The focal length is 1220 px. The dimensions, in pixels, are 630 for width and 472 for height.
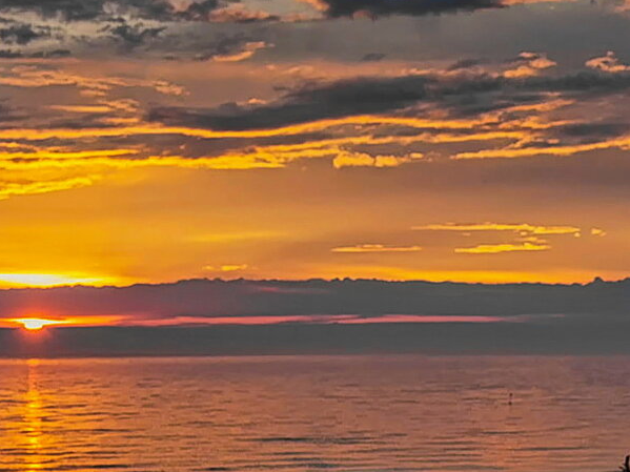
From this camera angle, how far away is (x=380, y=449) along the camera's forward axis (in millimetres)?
75905

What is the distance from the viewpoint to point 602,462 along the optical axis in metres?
66.4

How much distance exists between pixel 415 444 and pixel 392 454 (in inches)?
294

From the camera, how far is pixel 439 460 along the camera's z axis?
68.4 m

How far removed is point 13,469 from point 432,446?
27.0 meters

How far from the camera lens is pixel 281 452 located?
73339 mm

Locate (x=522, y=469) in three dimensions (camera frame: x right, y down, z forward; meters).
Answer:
(10.54, 11.91, 63.39)

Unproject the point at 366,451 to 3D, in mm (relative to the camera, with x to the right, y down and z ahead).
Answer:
(3078, 13012, 74415)

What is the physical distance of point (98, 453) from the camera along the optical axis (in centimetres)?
7454

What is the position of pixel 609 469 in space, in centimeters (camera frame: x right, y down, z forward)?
(1466, 1164, 6218)

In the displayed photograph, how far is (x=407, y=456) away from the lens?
233 ft

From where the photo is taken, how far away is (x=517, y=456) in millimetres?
70060

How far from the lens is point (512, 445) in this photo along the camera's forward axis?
77.8m

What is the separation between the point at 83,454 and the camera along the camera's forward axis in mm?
73932
